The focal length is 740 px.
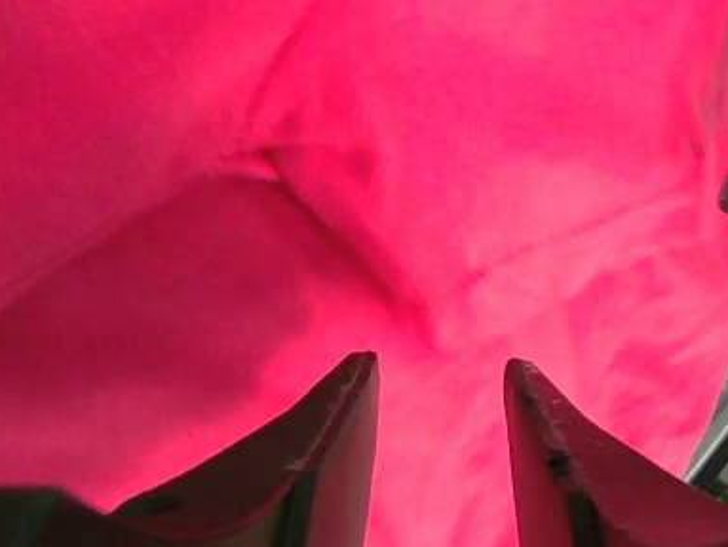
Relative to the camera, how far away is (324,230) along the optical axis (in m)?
0.150

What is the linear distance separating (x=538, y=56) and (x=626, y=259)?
0.251 feet

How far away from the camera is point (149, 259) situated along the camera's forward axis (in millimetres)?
126

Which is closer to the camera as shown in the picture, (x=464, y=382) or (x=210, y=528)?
(x=210, y=528)

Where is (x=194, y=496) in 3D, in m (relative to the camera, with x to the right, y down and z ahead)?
(-0.017, 0.023, 0.079)

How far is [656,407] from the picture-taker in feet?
0.959

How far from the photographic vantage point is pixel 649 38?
194 mm

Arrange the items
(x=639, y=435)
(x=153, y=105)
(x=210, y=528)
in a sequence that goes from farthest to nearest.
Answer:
1. (x=639, y=435)
2. (x=153, y=105)
3. (x=210, y=528)

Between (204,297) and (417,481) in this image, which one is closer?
(204,297)

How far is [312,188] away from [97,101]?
3.9cm

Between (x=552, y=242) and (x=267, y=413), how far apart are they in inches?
3.08

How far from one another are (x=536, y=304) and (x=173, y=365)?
0.090 metres

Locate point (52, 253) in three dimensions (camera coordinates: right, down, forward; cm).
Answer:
(-4.5, -0.3, 11.3)

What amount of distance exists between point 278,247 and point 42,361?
0.044 meters

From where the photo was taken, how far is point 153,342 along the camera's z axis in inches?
5.19

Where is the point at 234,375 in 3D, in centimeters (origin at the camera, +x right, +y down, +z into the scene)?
(-2.5, 2.0, 14.7)

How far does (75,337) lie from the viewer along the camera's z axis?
0.122m

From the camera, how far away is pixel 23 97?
102mm

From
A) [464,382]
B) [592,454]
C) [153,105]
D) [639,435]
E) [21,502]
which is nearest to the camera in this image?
[21,502]

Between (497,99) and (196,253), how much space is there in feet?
0.239

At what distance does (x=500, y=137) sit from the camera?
163 mm

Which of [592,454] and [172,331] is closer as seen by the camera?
[592,454]

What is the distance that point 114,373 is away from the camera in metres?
0.129
